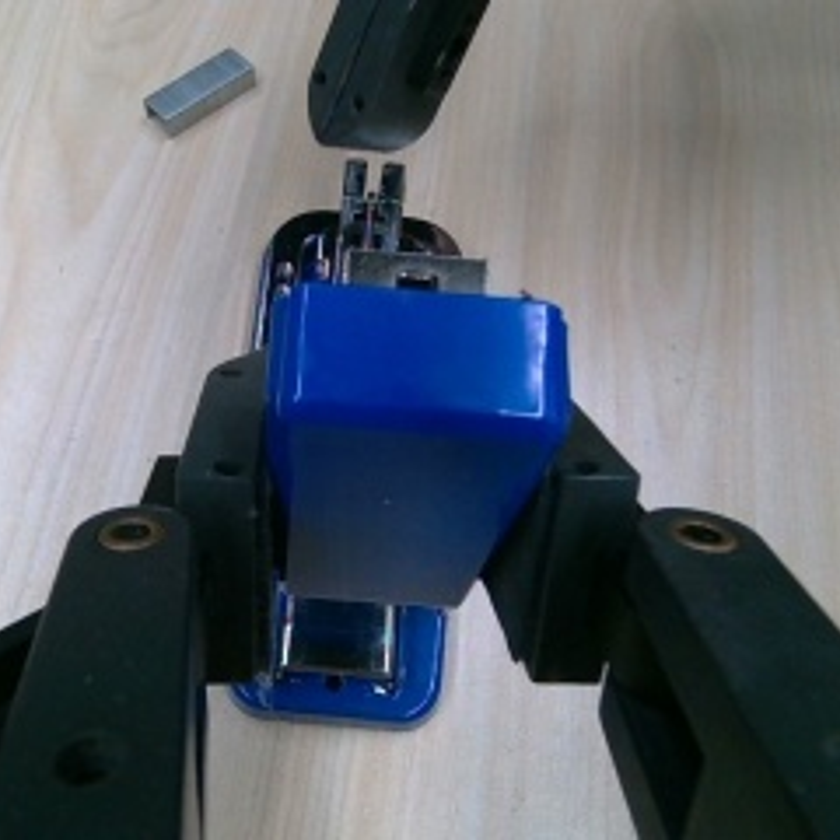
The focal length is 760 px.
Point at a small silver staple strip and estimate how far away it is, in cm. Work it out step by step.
Location: (204, 89)
Edges: (159, 117), (248, 61)
Span in pixels = √((248 - 159)² + (117 - 61)²) = 105 px
Real span ≈ 3.5 cm
Depth = focal length × real span / span in pixels = 760 × 3.5 / 105 = 25.3 cm
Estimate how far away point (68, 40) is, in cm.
26.1
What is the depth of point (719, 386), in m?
0.21
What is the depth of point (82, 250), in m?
0.23
